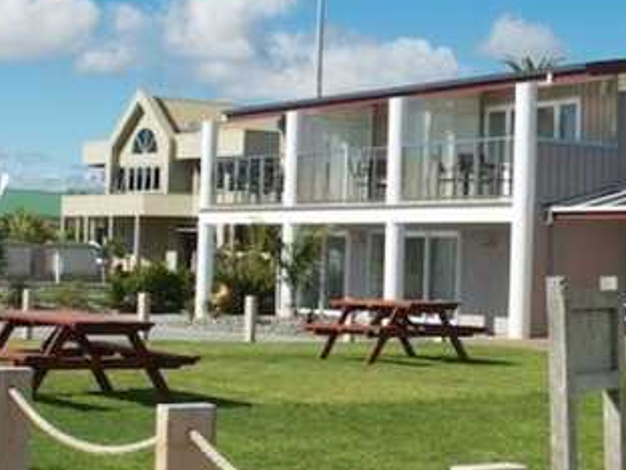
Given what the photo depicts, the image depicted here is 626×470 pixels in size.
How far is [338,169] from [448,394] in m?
20.6

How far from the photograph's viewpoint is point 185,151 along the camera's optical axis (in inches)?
2484

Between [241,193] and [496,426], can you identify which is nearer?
[496,426]

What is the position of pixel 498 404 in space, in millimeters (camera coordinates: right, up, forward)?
(1900, -1744, 17000)

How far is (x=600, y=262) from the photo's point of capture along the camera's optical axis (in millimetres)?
32179

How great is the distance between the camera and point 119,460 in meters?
12.2

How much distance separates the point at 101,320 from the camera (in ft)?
54.5

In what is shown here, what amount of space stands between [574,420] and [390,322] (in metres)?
15.6

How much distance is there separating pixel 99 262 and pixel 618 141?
2506cm

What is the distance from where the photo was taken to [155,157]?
65.3 meters

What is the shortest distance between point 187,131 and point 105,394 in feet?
158

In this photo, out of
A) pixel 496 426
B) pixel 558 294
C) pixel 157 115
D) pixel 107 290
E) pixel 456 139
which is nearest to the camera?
pixel 558 294

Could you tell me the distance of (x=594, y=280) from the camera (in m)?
32.0

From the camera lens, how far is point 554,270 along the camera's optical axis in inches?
1251

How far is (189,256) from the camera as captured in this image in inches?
2514

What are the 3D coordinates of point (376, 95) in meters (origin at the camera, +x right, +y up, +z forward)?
(1.40, 3.09, 36.94)

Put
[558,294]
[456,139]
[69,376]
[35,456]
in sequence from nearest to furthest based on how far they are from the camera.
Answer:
[558,294]
[35,456]
[69,376]
[456,139]

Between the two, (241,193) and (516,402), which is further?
(241,193)

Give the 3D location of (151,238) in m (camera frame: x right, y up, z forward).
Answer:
(-6.14, -0.11, 65.18)

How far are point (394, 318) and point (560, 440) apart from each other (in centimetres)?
1572

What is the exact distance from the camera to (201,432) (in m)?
7.72

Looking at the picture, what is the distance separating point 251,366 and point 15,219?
40.0 meters

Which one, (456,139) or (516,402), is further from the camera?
(456,139)
